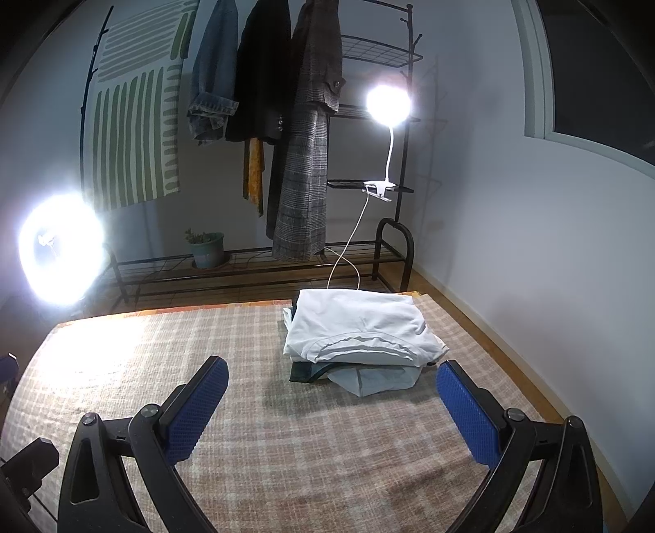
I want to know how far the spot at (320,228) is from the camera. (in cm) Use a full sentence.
The camera sees the spot at (320,228) at a depth of 87.5 cm.
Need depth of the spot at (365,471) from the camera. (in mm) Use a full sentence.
The distance between the lens and the spot at (365,471) is 251 mm.
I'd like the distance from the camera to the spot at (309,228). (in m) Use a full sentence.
The spot at (309,228) appears at a camera distance of 0.792 m.
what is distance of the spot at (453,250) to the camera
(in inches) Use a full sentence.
Along the camera's viewing axis, the spot at (453,250) is 49.0 in out.
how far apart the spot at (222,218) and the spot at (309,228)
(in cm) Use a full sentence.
A straight line from the spot at (222,218) to the spot at (309,228) would be 89.0 cm long.
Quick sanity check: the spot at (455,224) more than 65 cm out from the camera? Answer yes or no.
yes
